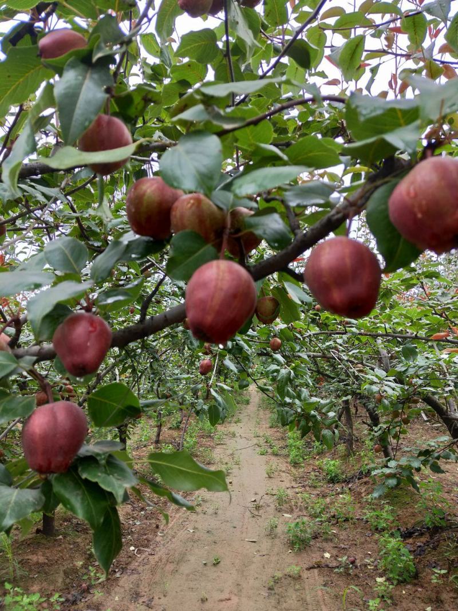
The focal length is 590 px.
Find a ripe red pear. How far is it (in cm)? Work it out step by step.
Pixel: (219, 300)
Endpoints: (206, 341), (232, 261)
Size in pixels = √((232 - 206)² + (341 - 261)²) = 84 px
True size ≈ 8.5 cm
Depth = focal length · true size / size in pixels = 590 · 8.5 / 84 = 59.7 cm
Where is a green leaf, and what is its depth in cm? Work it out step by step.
Pixel: (87, 158)
Endpoints: (38, 162), (142, 141)
Size in pixels = √((142 - 38)² + (162 - 141)²) = 106 px
True size ≈ 10.6 cm
Depth = focal length · true size / size in pixels = 590 · 10.6 / 106 = 59.0 cm
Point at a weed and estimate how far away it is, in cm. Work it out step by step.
Pixel: (395, 559)
Endpoints: (383, 535), (406, 581)
Size in pixels = √((406 - 383)² + (581 - 535)²) = 51 px
True size ≈ 24.8 cm
Depth = focal length · true size / size in pixels = 590 · 24.8 / 51 = 286.9 cm
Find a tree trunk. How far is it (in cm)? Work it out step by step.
Pixel: (348, 426)
Endpoints: (346, 399), (350, 455)
Size in pixels = √((350 - 346)² + (455 - 399)²) = 56 px
True size ≈ 47.2 cm
Depth = focal length · true size / size in pixels = 590 · 47.2 / 56 = 497.3 cm
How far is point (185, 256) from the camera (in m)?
0.655
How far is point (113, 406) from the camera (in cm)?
85.1
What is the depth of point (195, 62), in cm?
96.1
